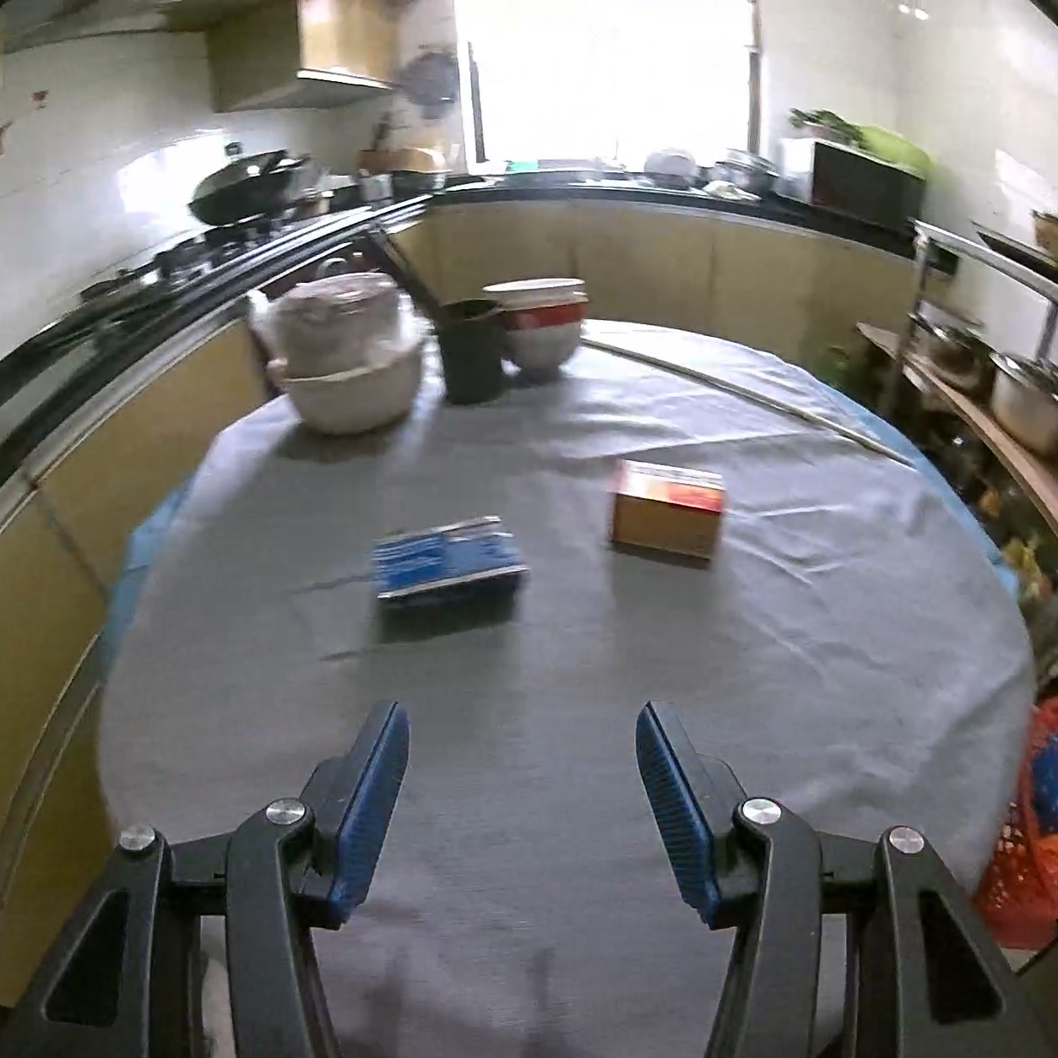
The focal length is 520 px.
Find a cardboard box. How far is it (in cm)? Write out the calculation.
Pixel: (667, 508)
Edge pixels: (613, 499), (720, 518)
Apparent size = sqrt((720 - 613)^2 + (518 - 499)^2) = 109 px
Actual size ≈ 7.8 cm
Depth = focal length * actual size / apparent size = 520 * 7.8 / 109 = 37.2 cm
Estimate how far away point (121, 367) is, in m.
0.443
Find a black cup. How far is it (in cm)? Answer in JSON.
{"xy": [469, 329], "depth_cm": 50.1}
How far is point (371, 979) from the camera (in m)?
0.191
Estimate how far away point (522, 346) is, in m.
0.549
